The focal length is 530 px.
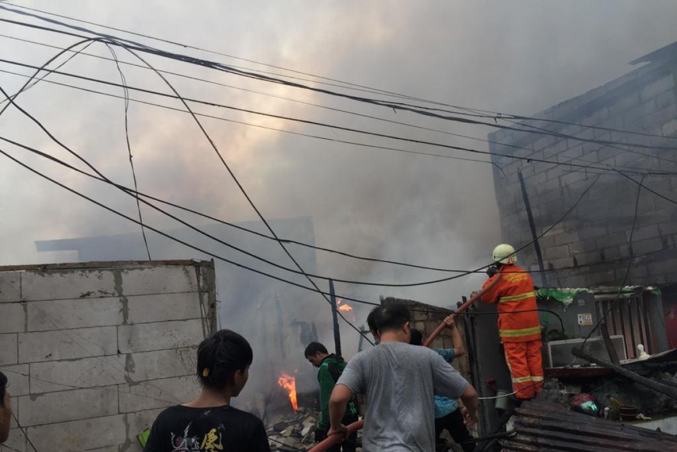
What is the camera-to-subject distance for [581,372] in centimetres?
649

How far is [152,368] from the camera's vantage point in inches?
203

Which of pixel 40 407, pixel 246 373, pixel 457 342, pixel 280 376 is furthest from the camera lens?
pixel 280 376

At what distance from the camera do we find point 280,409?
11398 mm

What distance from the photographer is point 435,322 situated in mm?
7492

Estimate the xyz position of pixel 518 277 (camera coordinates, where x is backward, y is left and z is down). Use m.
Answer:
(-5.61, -1.91, 0.54)

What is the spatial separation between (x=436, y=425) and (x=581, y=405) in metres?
2.51

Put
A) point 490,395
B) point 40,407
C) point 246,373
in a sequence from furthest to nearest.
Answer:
point 490,395 > point 40,407 > point 246,373

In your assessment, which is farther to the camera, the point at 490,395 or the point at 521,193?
the point at 521,193

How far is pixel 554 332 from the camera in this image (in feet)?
25.8

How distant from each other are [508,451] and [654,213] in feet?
29.4

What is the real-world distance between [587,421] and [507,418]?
2.06 feet

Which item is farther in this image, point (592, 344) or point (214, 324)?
point (592, 344)

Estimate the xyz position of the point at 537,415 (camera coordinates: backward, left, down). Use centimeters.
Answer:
(-441, -166, 158)

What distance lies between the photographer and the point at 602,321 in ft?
26.7

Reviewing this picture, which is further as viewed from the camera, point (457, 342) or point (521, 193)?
point (521, 193)

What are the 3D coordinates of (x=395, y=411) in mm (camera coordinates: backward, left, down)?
(-2434, -261, 852)

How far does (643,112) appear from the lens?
36.7 feet

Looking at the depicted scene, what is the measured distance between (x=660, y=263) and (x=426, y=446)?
10672mm

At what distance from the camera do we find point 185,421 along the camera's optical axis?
1916 mm

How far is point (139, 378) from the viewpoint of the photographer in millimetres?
5105

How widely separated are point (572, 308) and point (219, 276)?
1065 cm

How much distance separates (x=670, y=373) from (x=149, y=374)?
622cm
